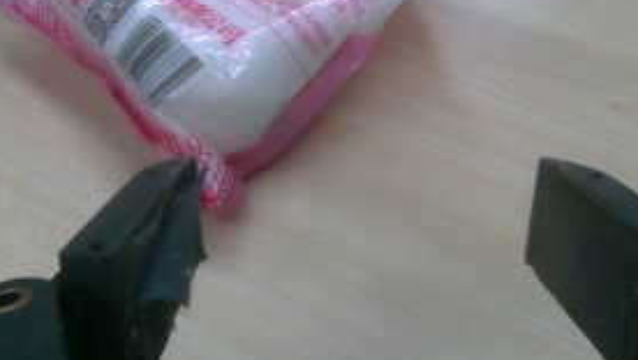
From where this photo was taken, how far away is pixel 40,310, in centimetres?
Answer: 6.1 cm
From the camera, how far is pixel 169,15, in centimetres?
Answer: 16.3 cm
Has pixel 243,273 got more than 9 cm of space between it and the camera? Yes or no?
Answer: Yes
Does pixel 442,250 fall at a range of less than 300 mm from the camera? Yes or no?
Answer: Yes
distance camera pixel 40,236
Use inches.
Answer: 6.6 in
